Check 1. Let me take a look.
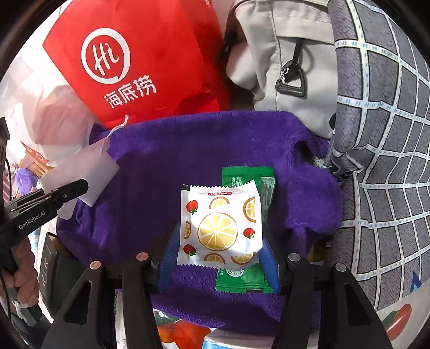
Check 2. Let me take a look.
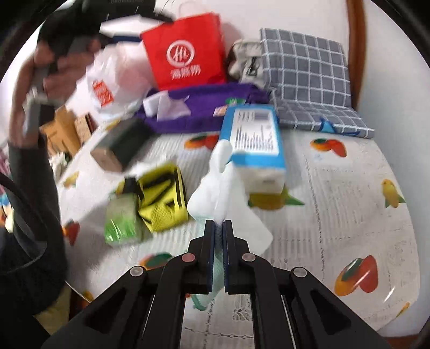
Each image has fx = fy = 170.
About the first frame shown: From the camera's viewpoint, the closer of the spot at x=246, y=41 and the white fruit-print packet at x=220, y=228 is the white fruit-print packet at x=220, y=228.
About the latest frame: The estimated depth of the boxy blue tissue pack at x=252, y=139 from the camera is 212 millimetres.
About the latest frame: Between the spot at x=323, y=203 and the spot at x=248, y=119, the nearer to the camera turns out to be the spot at x=323, y=203.
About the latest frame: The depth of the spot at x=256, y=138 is 213 millimetres.
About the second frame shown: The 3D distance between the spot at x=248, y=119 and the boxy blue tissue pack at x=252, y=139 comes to 54 millimetres.
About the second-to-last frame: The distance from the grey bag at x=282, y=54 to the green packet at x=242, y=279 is 212 millimetres.
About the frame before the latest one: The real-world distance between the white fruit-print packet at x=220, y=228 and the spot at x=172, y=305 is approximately 79 millimetres.
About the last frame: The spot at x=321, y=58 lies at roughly 288 millimetres from the camera.
